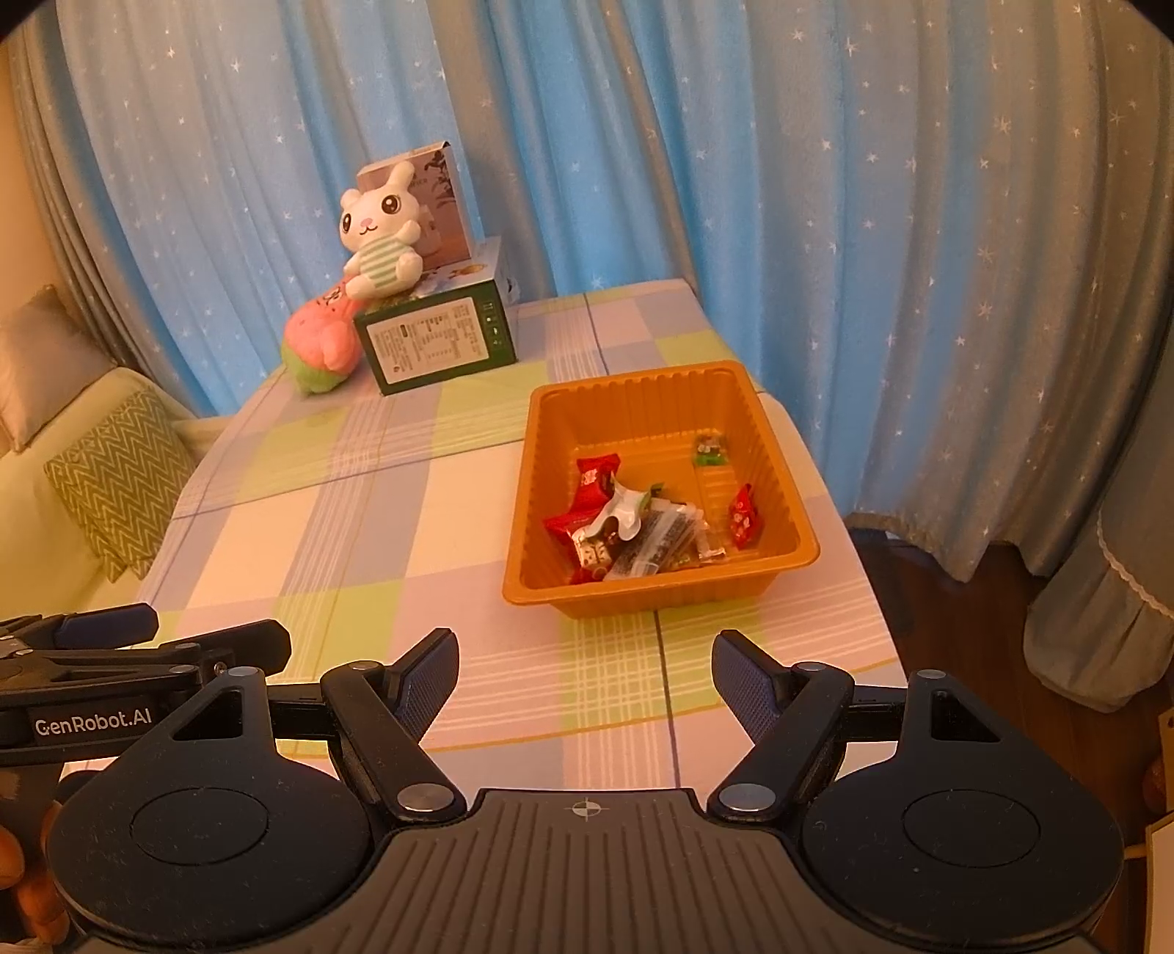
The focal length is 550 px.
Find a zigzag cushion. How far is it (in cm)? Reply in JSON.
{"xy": [119, 481], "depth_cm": 104.6}
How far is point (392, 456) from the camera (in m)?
0.639
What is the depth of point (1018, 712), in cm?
91.3
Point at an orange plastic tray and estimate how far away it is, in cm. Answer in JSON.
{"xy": [646, 415], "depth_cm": 56.2}
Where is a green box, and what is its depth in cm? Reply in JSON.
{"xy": [446, 329], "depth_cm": 70.1}
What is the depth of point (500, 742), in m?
0.359
